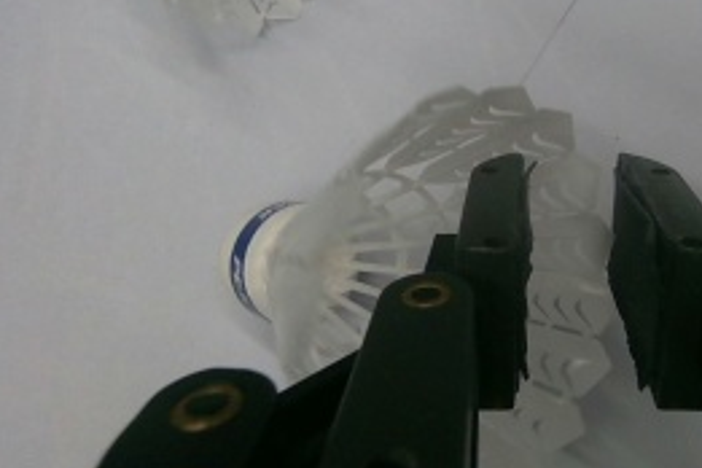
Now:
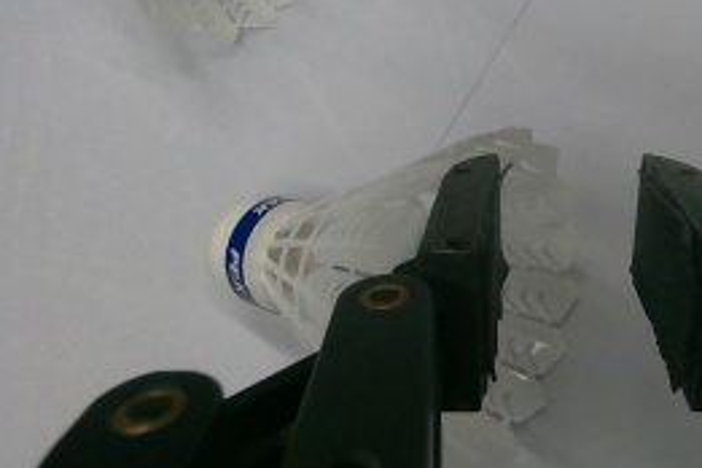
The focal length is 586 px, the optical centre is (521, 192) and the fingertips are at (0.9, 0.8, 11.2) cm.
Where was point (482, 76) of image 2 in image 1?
[523, 77]
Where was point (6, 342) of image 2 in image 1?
[14, 350]
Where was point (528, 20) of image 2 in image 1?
[574, 19]
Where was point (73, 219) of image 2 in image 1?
[85, 219]
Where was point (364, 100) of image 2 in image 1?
[395, 100]
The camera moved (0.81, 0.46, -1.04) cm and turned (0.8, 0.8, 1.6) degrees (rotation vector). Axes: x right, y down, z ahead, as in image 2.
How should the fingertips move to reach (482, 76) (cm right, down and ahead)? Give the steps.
Same point in image 1: (523, 77)
Lens distortion: small
Without the rotation = (523, 77) rotated by (-0.8, -0.8, -1.6) degrees = (512, 86)
Disparity in x = 512 - 482 = 30 px
Pixels from centre = 512 - 521 = -9 px
Depth = (focal length × move right - pixels from centre × move ahead) / disparity = (586 × 0.81 - (-9) × (-1.04)) / 30 = (474.66 - 9.36) / 30 = 465.3 / 30 = 15.5 cm
Right of the camera = (x - centre x) × depth / focal length = (482 - 521) × 15.5 / 586 = -1.0 cm
Down from the camera = (y - centre y) × depth / focal length = (76 - 192) × 15.5 / 586 = -3.1 cm
From the fingertips = (right, down, depth) - fingertips = (-1.0, -3.1, 15.5) - (0.9, 0.8, 11.2) = (-1.9, -3.9, 4.3) cm
Would the fingertips close on that exact spot? no
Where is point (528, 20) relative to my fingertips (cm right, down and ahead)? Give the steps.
Same point in image 1: (574, 19)
Lens distortion: small
Without the rotation = (574, 19) rotated by (-0.8, -0.8, -1.6) degrees = (561, 27)
Disparity in x = 561 - 528 = 33 px
Pixels from centre = 561 - 521 = 40 px
Depth = (focal length × move right - pixels from centre × move ahead) / disparity = (586 × 0.81 - 40 × (-1.04)) / 33 = (474.66 - (-41.6)) / 33 = 516.26 / 33 = 15.6 cm
Right of the camera = (x - centre x) × depth / focal length = (528 - 521) × 15.6 / 586 = 0.2 cm
Down from the camera = (y - centre y) × depth / focal length = (20 - 192) × 15.6 / 586 = -4.6 cm
From the fingertips = (right, down, depth) - fingertips = (0.2, -4.6, 15.6) - (0.9, 0.8, 11.2) = (-0.7, -5.4, 4.4) cm
Would the fingertips close on that exact spot? no
